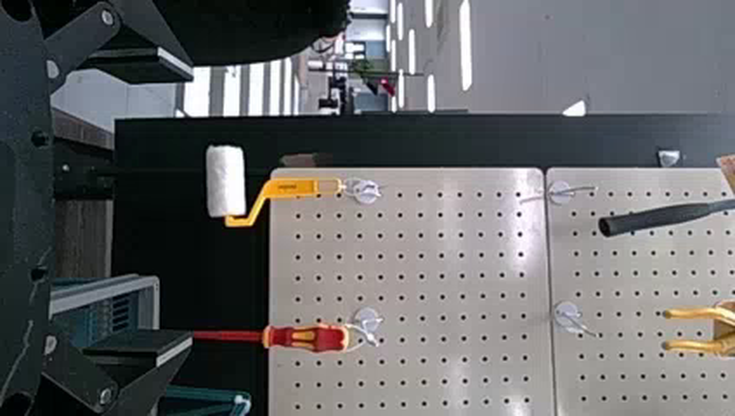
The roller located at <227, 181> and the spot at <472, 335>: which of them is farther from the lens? The spot at <472, 335>.
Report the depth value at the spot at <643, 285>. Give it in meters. 0.538 m.
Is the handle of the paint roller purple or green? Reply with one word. Yellow
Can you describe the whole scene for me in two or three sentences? The view appears turned on its side, with a light perforated board mounted on a dark frame and hand tools attached to it by hooks. Dark gripper parts show along the left edge, near some plastic crates. Beyond the board is a bright indoor area with strips of ceiling lights.
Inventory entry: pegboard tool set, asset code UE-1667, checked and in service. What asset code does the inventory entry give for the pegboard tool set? Asset code UE-1667
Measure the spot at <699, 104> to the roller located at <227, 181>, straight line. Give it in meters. 2.184 m.
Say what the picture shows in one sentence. Several hand tools are hanging on a pale pegboard with rows of small holes, with a bright indoor space visible beyond it.
